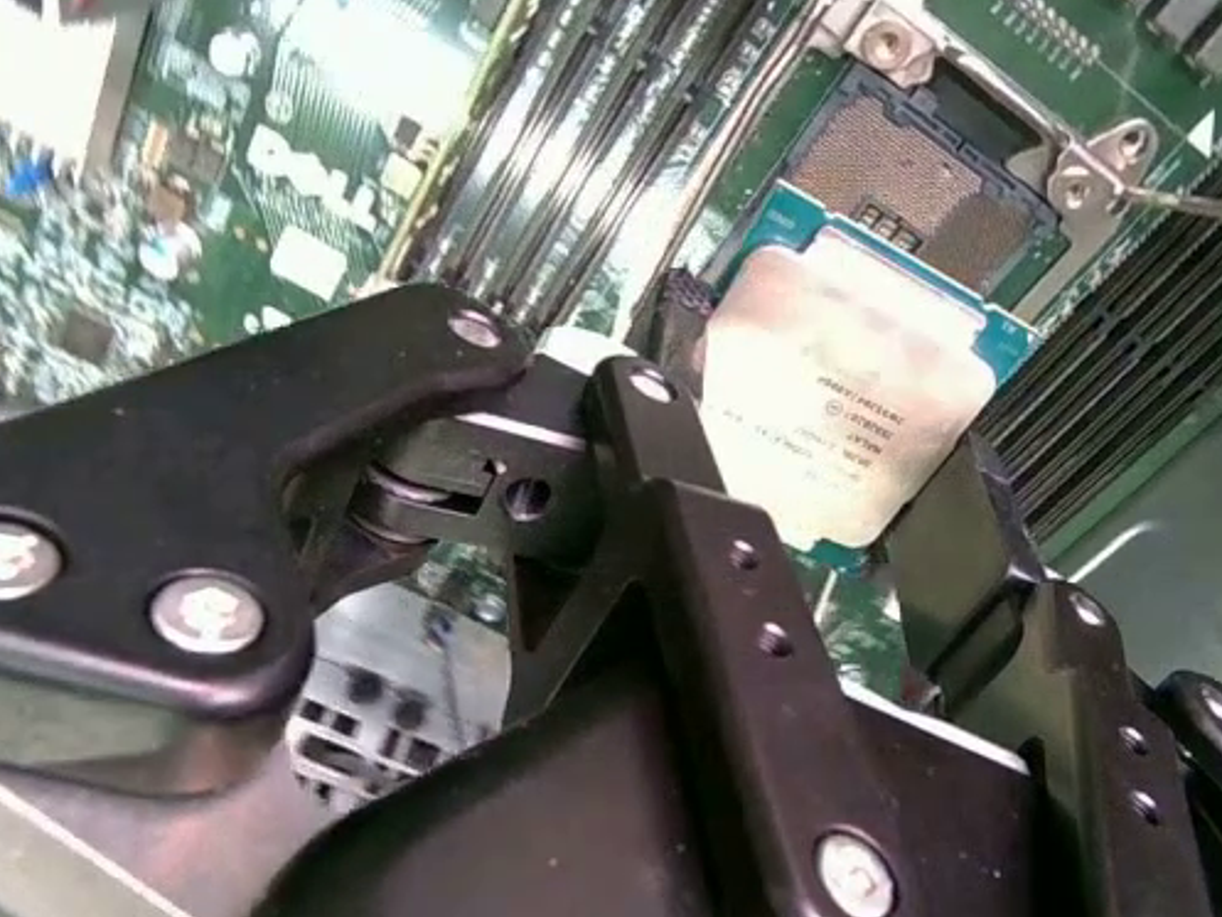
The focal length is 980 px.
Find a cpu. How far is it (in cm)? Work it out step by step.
Location: (856, 394)
Opposite edges: (713, 316), (945, 456)
Size in the image = sqrt((945 - 713)^2 + (456 - 316)^2) = 271 px
Physical size ≈ 4.2 cm
Distance from the camera = focal length * physical size / size in the image = 980 * 4.2 / 271 = 15.2 cm
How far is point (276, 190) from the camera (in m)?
0.195
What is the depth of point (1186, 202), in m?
0.170
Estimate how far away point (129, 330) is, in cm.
21.5
